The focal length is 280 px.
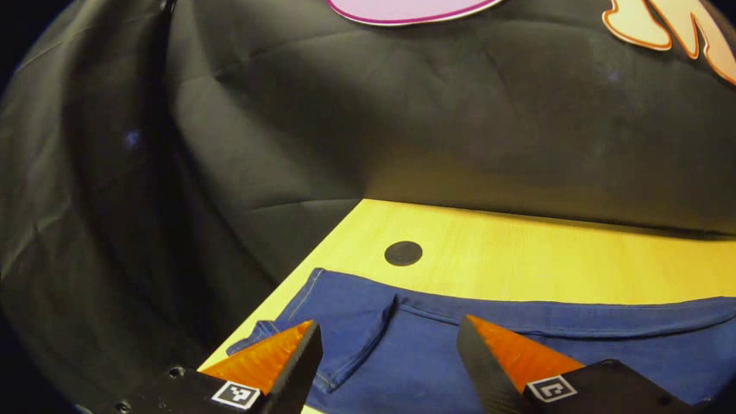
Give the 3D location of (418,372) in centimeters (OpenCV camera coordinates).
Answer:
(4.7, 18.4, 22.3)

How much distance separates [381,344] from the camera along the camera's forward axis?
0.261m

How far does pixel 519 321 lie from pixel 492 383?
0.625 feet

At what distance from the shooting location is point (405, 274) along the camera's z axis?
1.139ft

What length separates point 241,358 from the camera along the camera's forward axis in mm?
94

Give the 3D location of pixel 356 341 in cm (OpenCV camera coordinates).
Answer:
(-1.4, 16.2, 26.3)

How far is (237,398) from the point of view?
58 millimetres

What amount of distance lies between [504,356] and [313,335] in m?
0.093

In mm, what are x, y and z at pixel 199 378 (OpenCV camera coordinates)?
(-60, 66, 64)

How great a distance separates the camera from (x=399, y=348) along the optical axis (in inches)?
9.95

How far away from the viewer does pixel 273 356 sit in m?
0.099

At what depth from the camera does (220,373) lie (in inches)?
3.07

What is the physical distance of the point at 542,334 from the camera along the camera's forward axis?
0.208 m

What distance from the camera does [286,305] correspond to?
329 millimetres
